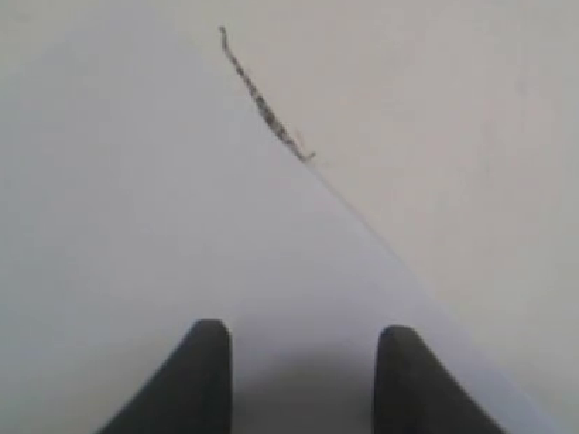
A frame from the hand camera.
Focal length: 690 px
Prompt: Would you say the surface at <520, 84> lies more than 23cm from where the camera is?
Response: No

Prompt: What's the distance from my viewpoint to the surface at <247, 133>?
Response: 13cm

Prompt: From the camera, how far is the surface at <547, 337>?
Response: 12cm

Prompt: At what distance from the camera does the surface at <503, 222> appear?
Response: 12cm

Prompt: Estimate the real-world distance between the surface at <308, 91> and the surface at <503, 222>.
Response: 4cm

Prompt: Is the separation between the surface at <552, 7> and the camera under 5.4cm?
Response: No

